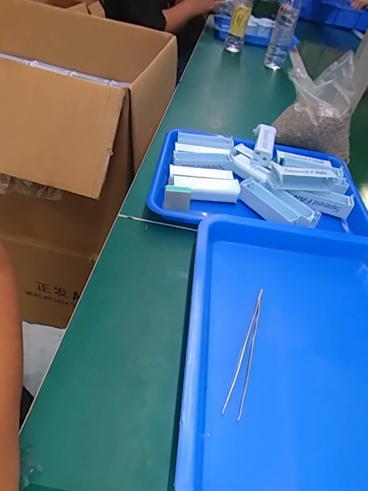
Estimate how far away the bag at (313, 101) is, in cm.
62.2
